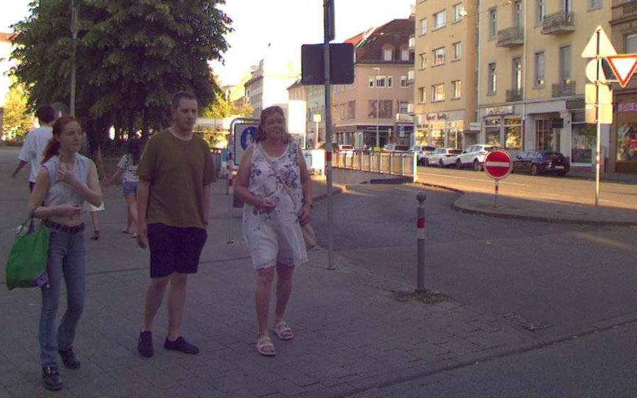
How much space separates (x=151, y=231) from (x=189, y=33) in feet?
51.4

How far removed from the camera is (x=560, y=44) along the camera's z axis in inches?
1764

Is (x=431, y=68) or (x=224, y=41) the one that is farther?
(x=431, y=68)

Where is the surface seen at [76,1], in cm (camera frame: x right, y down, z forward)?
(-705, -552, 1973)

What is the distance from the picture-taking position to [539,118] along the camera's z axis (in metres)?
48.7

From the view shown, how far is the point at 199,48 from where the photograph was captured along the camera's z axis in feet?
65.3

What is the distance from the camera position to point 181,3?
19036 mm

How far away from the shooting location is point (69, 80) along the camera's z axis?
1888 centimetres

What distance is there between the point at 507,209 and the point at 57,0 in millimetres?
14073

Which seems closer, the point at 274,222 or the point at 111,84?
the point at 274,222

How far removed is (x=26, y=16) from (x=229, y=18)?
939cm

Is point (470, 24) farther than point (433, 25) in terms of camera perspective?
No

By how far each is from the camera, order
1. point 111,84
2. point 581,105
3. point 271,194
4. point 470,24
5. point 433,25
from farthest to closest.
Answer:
1. point 433,25
2. point 470,24
3. point 111,84
4. point 581,105
5. point 271,194

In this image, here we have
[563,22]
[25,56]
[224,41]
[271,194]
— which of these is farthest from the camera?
[563,22]

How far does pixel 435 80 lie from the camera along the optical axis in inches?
2571

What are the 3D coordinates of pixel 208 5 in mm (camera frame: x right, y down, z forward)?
(-3113, -5222, 19242)

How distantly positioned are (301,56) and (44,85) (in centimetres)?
1730

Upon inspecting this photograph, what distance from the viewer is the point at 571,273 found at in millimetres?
8540

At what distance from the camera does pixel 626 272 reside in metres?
8.74

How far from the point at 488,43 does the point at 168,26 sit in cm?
3907

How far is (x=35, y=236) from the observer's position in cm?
439

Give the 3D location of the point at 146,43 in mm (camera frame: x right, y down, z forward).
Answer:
(-4539, -3903, 17995)

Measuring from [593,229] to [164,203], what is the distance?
30.9 ft
